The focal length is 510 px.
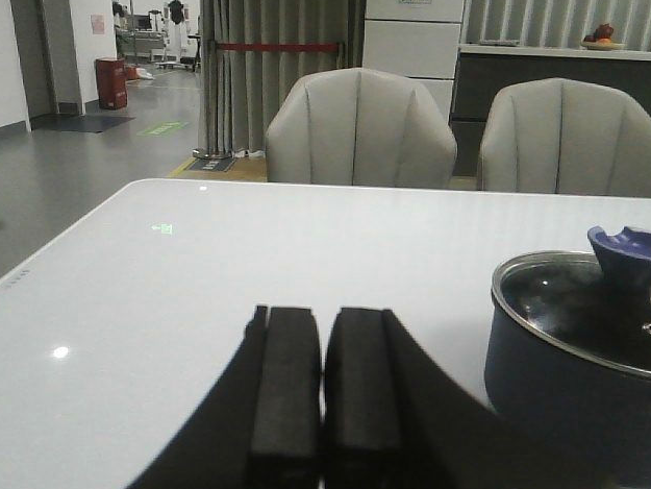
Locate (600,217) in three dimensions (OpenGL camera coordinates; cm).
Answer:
(43.8, 4.4, -81.6)

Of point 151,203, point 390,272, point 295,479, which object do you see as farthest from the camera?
point 151,203

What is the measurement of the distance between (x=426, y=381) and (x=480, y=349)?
40.3cm

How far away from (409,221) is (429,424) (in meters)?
0.705

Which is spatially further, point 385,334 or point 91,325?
point 91,325

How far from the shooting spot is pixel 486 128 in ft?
4.188

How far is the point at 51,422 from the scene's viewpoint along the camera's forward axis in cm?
36.0

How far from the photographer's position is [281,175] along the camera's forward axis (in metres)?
1.283

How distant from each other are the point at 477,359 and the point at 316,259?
0.243m

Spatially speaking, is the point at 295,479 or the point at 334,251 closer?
the point at 295,479

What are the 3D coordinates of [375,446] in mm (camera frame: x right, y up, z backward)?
(7, -30, -77)

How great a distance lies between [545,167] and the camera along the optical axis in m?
1.338

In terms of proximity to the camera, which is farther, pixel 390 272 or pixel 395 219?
pixel 395 219

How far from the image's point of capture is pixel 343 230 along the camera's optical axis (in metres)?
0.717

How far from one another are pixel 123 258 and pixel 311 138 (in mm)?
808

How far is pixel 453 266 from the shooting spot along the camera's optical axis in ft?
2.044

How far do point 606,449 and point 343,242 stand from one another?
407 millimetres

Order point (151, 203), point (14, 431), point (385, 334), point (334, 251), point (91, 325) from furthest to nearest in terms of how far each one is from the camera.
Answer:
point (151, 203)
point (334, 251)
point (91, 325)
point (14, 431)
point (385, 334)

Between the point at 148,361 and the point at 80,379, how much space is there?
50 mm

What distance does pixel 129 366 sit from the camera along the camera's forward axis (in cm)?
42.0

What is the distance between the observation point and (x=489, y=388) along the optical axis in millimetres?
394

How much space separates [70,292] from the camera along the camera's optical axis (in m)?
0.525

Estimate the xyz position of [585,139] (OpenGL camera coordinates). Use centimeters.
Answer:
(67.2, 27.2, -131.4)
